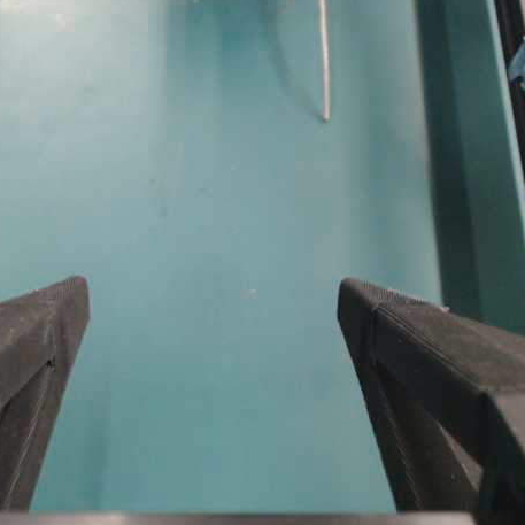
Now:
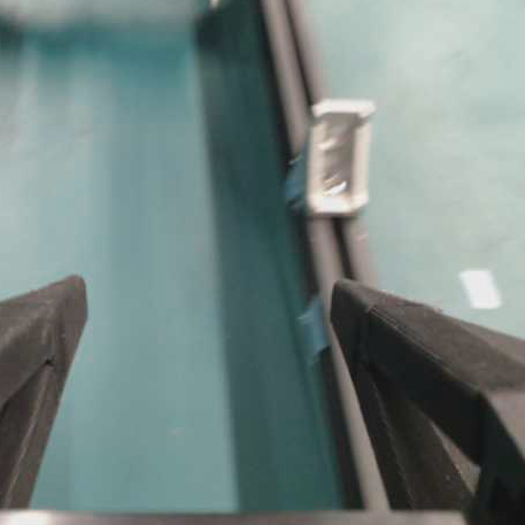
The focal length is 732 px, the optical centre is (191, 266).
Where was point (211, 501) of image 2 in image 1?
hidden
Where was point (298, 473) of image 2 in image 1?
hidden
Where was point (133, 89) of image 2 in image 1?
out of view
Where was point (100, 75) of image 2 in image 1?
out of view
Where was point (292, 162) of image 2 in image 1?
out of view
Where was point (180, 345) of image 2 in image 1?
[396, 217]
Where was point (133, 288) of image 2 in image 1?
[350, 159]
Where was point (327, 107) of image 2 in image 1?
out of view
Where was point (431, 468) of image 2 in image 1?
on the gripper
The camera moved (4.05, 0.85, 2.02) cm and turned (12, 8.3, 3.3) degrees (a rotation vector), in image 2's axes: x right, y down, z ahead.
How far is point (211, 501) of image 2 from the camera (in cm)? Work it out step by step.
In image 1: hidden, so can't triangulate
Estimated depth ≈ 22.6 cm
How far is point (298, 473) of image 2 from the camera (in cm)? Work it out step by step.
In image 1: hidden, so can't triangulate
Estimated depth ≈ 23.4 cm
